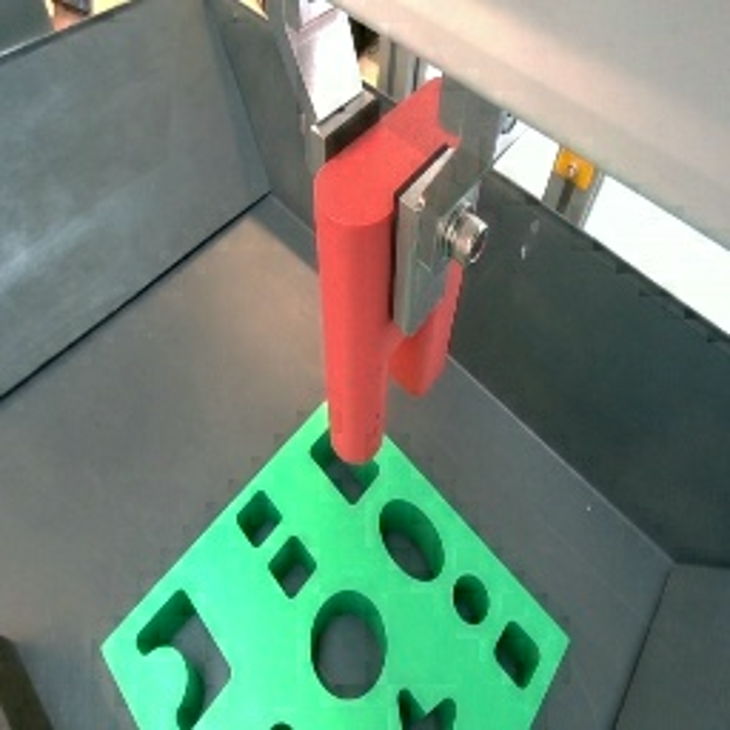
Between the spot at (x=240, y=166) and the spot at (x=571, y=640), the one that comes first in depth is the spot at (x=571, y=640).
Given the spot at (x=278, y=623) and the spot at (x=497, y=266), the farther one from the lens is the spot at (x=497, y=266).
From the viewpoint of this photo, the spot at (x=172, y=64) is 19.3 in away.
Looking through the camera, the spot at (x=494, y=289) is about 16.6 in away.
